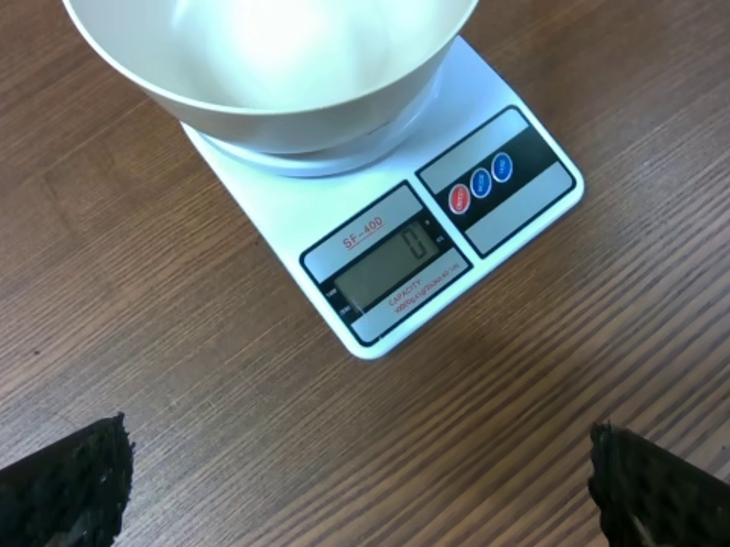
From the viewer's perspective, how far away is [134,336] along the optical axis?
253 mm

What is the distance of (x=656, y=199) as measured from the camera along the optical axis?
0.894 ft

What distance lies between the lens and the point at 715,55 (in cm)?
29.5

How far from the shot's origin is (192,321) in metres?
0.255

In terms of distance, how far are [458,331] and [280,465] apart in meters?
0.110

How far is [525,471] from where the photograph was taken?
23.8 cm

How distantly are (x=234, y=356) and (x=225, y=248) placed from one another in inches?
2.27

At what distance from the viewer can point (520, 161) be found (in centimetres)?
25.5

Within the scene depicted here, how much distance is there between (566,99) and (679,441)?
0.642ft

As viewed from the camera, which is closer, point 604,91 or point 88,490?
point 88,490

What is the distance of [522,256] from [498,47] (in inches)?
5.14

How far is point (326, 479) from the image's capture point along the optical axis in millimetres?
237

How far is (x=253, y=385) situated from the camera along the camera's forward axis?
0.812ft

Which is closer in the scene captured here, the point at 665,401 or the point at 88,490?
the point at 88,490

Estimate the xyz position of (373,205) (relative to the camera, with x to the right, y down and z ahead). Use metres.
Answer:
(0.004, -0.034, 0.246)

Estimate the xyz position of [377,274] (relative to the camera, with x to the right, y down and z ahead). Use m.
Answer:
(0.006, 0.000, 0.241)

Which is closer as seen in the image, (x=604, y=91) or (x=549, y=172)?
(x=549, y=172)

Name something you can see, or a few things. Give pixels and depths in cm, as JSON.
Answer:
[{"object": "bowl", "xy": [265, 91], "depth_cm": 24.4}, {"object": "scale", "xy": [396, 257], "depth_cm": 24.3}]
